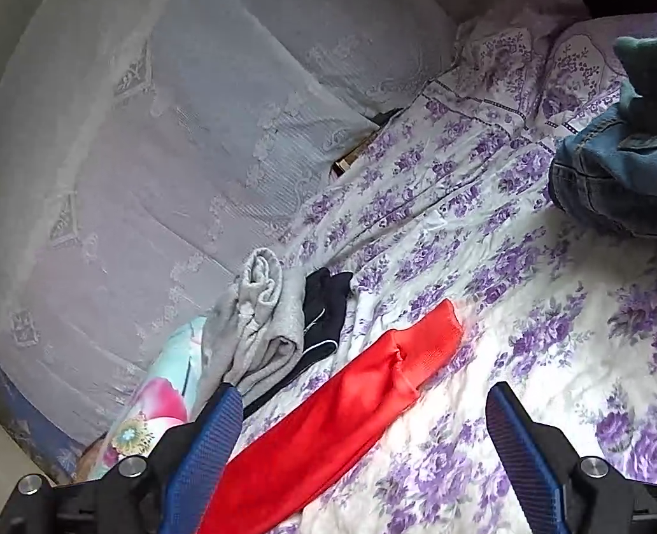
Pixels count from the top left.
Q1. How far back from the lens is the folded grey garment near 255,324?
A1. About 472mm

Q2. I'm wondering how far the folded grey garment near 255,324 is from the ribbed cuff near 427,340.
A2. About 262mm

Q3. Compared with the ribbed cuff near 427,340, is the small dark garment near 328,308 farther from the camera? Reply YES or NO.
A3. YES

